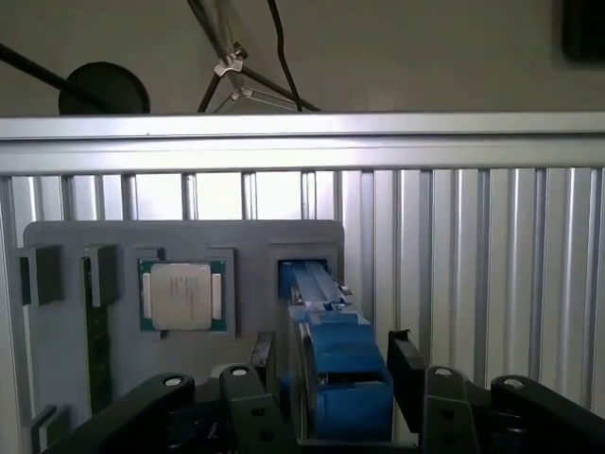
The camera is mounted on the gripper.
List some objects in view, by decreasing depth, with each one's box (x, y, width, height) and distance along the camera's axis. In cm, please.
1. black round base: [59, 61, 91, 54]; 101.8 cm
2. metal tripod: [187, 0, 133, 113]; 68.9 cm
3. gray plastic tray: [20, 220, 324, 205]; 22.8 cm

